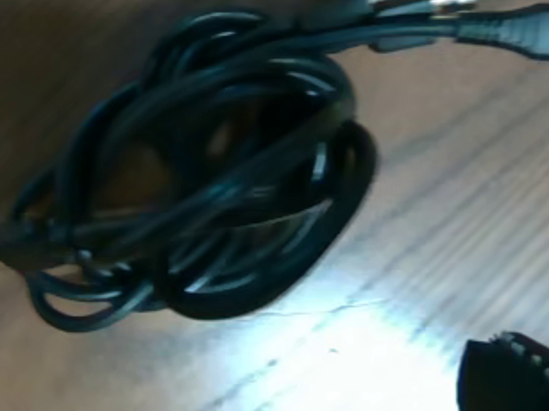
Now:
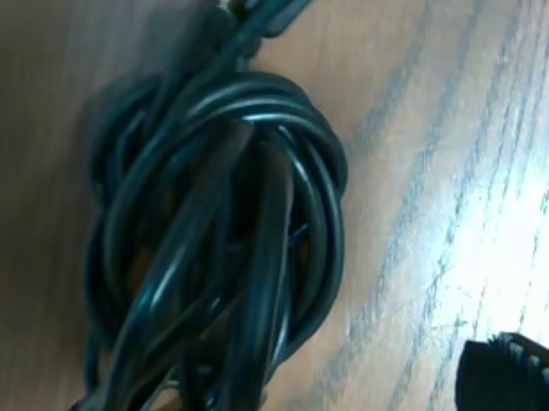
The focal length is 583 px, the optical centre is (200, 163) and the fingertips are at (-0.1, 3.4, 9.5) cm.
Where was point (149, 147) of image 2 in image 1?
[225, 62]
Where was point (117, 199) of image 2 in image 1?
[164, 89]
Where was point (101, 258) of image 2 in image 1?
[109, 125]
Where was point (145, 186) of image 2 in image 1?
[197, 95]
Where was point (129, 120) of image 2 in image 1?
[216, 30]
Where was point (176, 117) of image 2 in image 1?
[258, 56]
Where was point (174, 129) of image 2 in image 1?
[255, 62]
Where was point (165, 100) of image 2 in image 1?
[259, 36]
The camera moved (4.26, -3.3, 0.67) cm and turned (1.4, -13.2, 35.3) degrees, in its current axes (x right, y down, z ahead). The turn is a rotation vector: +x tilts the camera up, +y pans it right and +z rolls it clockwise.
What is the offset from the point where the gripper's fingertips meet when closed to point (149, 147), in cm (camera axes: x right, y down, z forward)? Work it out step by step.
Match in image 1: (225, 62)
Lens distortion: small
With the camera's turn undone = (225, 62) rotated by (-1.4, 13.2, -35.3) degrees = (293, 37)
Disparity in x = 293 - 149 = 144 px
Pixels from centre = 293 - 200 = 93 px
Depth = (focal length · move right - pixels from centre · move ahead) / disparity = (583 · 4.26 - 93 · 0.67) / 144 = (2483.58 - 62.31) / 144 = 2421.27 / 144 = 16.8 cm
Right of the camera = (x - centre x) · depth / focal length = (149 - 200) · 16.8 / 583 = -1.5 cm
Down from the camera = (y - centre y) · depth / focal length = (147 - 163) · 16.8 / 583 = -0.5 cm
From the fingertips = (right, down, depth) - fingertips = (-1.5, -0.5, 16.8) - (-0.1, 3.4, 9.5) = (-1.4, -3.9, 7.3) cm
Between the fingers? no
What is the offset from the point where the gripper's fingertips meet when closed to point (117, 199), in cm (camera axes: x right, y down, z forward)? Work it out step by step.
Match in image 1: (164, 89)
Lens distortion: small
With the camera's turn undone = (164, 89) rotated by (-1.4, 13.2, -35.3) degrees = (258, 97)
Disparity in x = 258 - 117 = 141 px
Pixels from centre = 258 - 200 = 58 px
Depth = (focal length · move right - pixels from centre · move ahead) / disparity = (583 · 4.26 - 58 · 0.67) / 141 = (2483.58 - 38.86) / 141 = 2444.72 / 141 = 17.3 cm
Right of the camera = (x - centre x) · depth / focal length = (117 - 200) · 17.3 / 583 = -2.5 cm
Down from the camera = (y - centre y) · depth / focal length = (199 - 163) · 17.3 / 583 = 1.1 cm
From the fingertips = (right, down, depth) - fingertips = (-2.5, 1.1, 17.3) - (-0.1, 3.4, 9.5) = (-2.4, -2.3, 7.8) cm
Between the fingers? no
